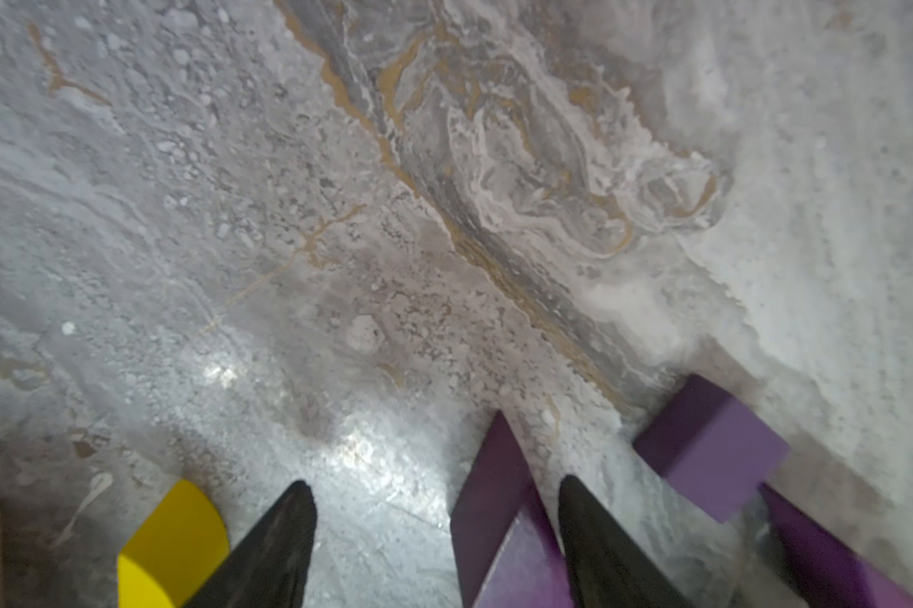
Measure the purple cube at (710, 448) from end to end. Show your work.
True size: about 2.9 cm
Edge pixels: (675, 489), (746, 407)
Apparent size = sqrt((746 - 675)^2 + (489 - 407)^2) = 108 px
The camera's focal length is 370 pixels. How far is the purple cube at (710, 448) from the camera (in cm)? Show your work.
Distance = focal length * true size / apparent size = 370 * 2.9 / 108 = 9.9 cm
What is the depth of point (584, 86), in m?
0.095
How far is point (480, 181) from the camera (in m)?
0.098
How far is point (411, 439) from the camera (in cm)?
11.1
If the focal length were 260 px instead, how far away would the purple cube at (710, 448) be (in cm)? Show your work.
Distance = focal length * true size / apparent size = 260 * 2.9 / 108 = 7.0 cm
